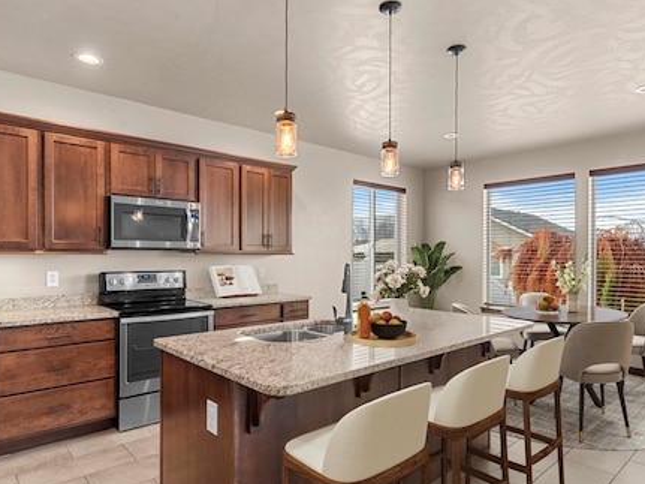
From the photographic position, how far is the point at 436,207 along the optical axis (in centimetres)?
685

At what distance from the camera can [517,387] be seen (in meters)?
2.37

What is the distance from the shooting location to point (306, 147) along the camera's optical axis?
537cm

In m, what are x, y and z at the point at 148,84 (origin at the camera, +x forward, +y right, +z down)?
(3.61, -1.41, -1.27)

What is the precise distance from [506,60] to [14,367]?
13.0 feet

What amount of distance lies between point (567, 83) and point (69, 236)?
409cm

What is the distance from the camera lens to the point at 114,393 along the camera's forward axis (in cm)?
336

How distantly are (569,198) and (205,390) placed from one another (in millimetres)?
5172

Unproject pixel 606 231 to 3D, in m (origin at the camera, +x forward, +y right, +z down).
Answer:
(5.21, 3.31, -0.12)

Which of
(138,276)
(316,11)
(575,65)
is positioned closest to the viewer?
(316,11)

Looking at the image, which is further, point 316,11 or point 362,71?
point 362,71

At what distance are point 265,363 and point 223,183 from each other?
2.89 m

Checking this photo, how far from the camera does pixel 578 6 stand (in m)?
2.45

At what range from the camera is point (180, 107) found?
4147 mm

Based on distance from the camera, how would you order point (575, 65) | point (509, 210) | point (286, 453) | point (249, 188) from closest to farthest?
point (286, 453) → point (575, 65) → point (249, 188) → point (509, 210)

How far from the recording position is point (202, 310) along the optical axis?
3.76 metres

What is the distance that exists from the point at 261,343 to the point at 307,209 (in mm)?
3352

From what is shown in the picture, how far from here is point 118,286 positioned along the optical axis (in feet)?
12.3

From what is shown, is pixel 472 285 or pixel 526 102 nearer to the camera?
pixel 526 102

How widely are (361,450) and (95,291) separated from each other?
123 inches

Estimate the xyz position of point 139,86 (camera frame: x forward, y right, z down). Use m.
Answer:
(3.64, -1.50, -1.27)

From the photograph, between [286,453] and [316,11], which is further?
[316,11]

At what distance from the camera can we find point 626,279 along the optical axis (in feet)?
16.7
